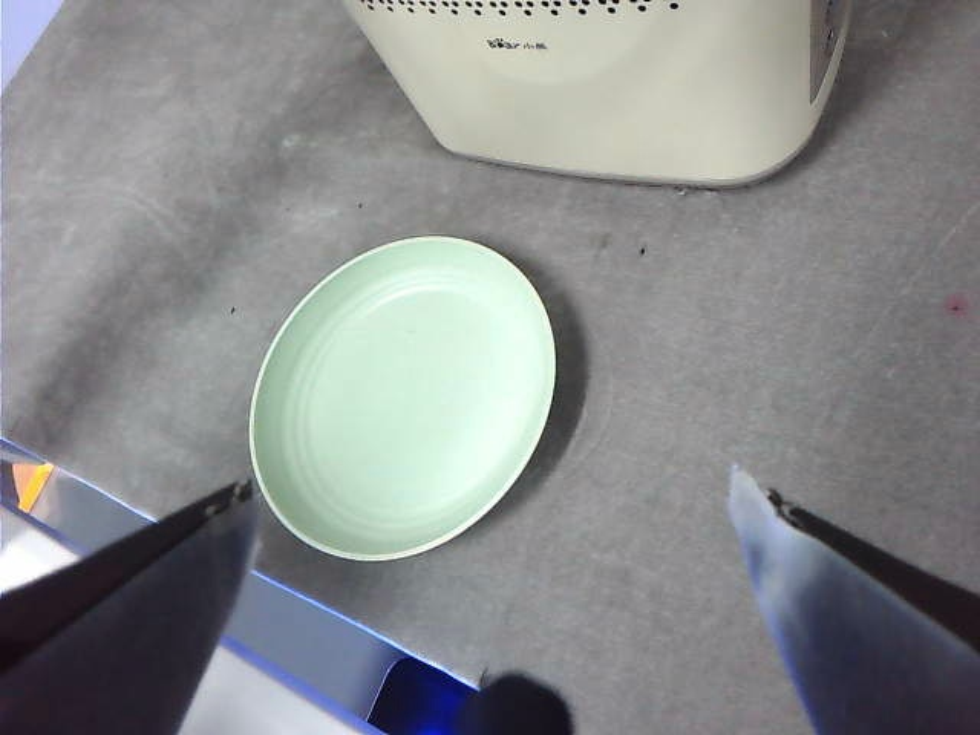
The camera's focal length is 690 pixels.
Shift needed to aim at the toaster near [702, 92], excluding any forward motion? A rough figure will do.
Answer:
right by 93 mm and up by 74 mm
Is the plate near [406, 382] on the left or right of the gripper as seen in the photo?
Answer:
left
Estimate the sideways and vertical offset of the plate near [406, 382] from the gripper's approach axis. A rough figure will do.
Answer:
left by 58 mm and down by 90 mm
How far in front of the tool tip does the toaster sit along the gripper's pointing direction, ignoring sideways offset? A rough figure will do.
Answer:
229 mm
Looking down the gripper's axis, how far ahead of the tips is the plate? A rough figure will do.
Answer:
274 mm
